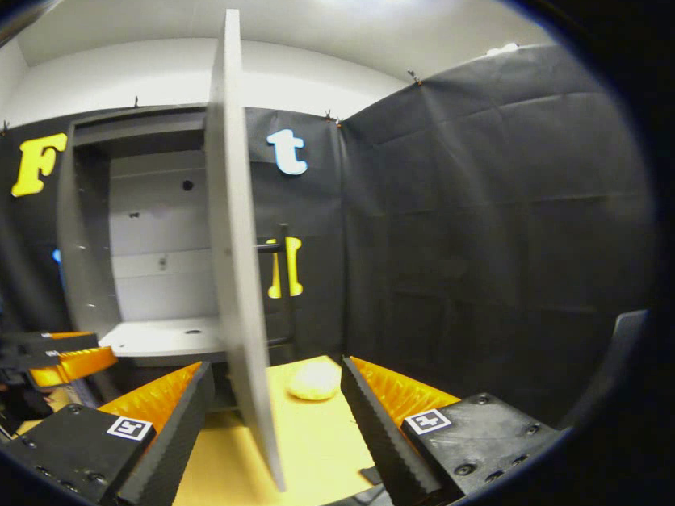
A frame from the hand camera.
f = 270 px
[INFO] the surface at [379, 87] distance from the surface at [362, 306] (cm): 213
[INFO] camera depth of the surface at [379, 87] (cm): 191
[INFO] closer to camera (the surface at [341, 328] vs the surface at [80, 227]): surface at [80, 227]
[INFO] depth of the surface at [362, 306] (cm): 119
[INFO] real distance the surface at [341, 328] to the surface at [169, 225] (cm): 92
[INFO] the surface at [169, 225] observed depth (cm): 65
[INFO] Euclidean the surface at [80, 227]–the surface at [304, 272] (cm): 88
